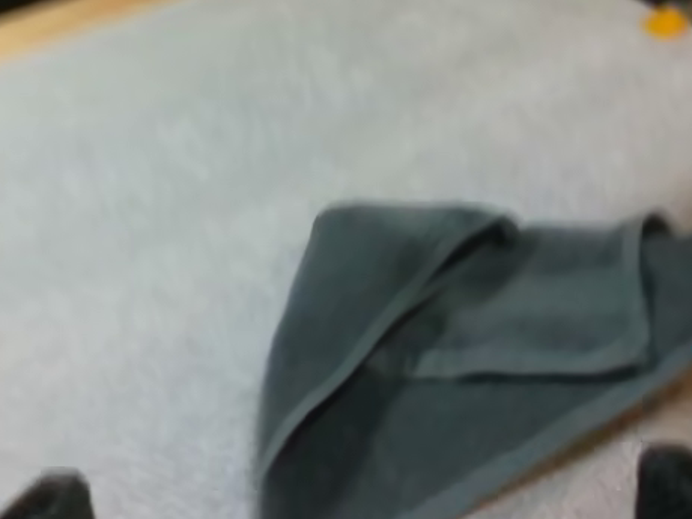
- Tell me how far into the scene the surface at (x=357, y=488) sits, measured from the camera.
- The surface at (x=357, y=488) sits about 14.9 in away.
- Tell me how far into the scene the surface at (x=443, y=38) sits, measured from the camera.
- The surface at (x=443, y=38) sits about 25.4 in away.
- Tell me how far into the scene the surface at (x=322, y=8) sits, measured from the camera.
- The surface at (x=322, y=8) sits about 26.2 in away.
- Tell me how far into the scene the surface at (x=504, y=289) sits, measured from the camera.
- The surface at (x=504, y=289) sits about 17.4 in away.
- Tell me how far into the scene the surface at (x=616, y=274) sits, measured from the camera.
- The surface at (x=616, y=274) sits about 17.2 in away.
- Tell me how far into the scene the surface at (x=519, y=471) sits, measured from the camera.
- The surface at (x=519, y=471) sits about 15.1 in away.
